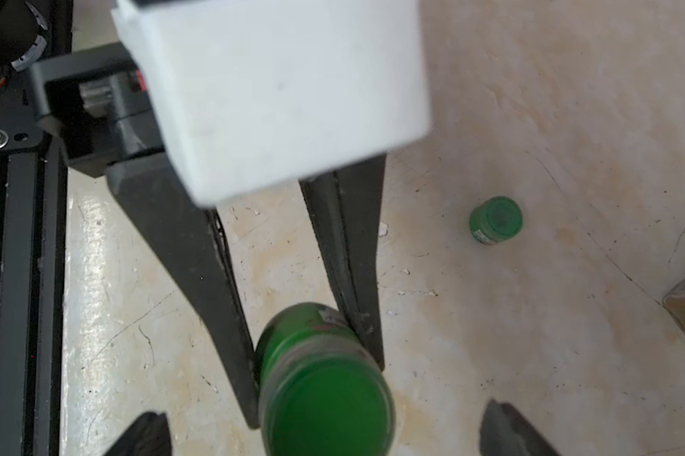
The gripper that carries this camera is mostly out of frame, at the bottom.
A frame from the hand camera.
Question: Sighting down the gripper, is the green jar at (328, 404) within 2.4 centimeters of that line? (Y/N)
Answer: Y.

